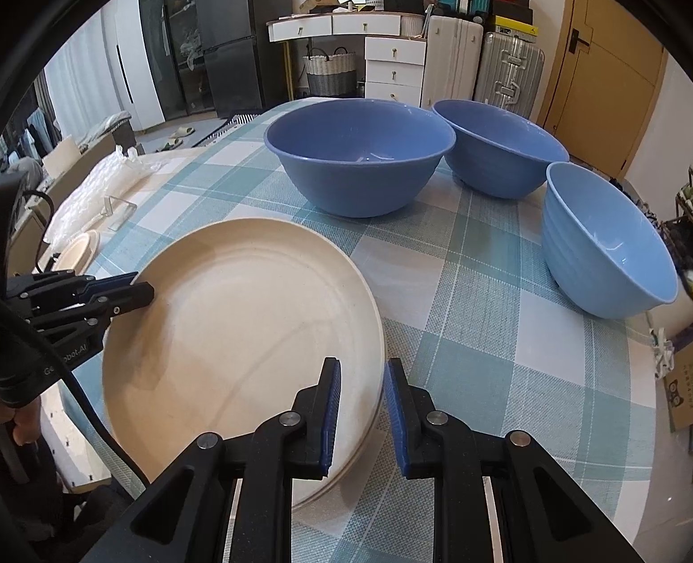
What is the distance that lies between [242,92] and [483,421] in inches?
96.64

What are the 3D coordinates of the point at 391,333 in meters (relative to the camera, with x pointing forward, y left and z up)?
(0.203, -0.034, -0.039)

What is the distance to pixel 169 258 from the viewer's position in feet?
0.571

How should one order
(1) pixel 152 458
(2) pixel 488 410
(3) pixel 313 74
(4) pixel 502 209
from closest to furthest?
(1) pixel 152 458 < (2) pixel 488 410 < (4) pixel 502 209 < (3) pixel 313 74

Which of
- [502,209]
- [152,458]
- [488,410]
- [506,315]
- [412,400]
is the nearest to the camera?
[412,400]

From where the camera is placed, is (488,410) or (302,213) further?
(302,213)

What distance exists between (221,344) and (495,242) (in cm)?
27.3

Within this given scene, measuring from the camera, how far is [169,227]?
297 mm

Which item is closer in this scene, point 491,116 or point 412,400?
point 412,400

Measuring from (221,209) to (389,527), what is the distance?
0.362 metres

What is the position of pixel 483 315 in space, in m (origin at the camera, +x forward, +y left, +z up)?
(0.207, -0.115, -0.028)

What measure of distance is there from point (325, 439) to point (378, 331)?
0.082 meters

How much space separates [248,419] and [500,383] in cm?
18.3

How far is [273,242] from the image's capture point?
0.198 meters

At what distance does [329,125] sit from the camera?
28.8 cm

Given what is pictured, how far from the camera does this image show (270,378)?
0.541 ft

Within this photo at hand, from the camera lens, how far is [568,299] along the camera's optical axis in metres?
0.212

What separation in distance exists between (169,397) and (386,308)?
18.2 cm

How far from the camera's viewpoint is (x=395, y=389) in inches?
3.50

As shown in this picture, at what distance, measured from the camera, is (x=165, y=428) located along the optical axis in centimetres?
13.7

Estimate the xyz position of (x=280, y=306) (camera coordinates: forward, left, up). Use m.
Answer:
(0.186, 0.046, -0.017)

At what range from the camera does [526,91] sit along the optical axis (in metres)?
1.062
